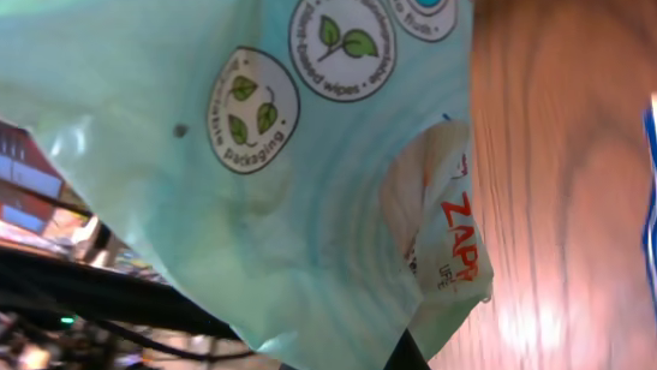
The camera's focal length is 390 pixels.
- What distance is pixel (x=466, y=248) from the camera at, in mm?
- Somewhere near 93 mm.
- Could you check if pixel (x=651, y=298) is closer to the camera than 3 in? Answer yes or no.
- No.
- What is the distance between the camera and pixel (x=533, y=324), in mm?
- Depth: 198 mm.
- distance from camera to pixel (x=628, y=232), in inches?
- Roughly 7.1 in from the viewpoint.
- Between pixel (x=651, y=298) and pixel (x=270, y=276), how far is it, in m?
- Around 0.183 m.
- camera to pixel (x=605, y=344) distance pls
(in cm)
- Somewhere near 17.0 cm.
